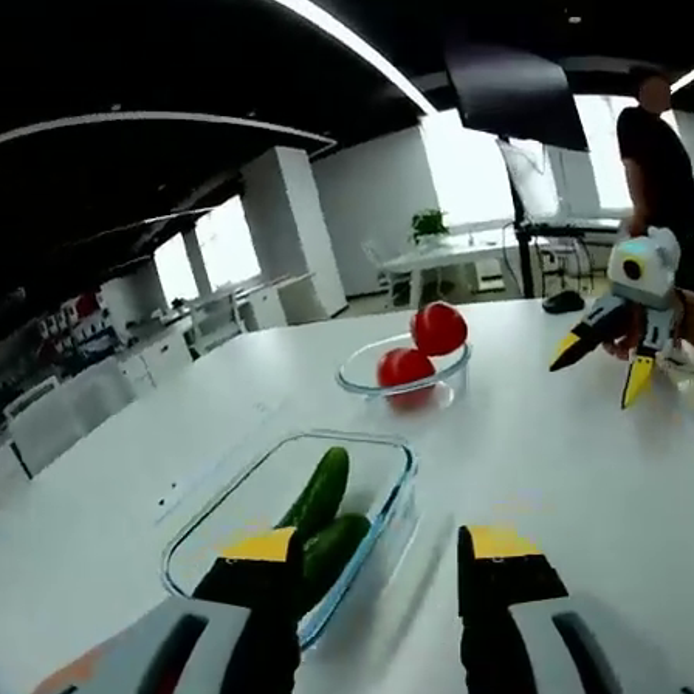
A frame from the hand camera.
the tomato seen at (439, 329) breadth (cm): 7
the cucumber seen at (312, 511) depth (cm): 23
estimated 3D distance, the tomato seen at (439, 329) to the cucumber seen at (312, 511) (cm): 24
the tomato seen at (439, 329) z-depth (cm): 37
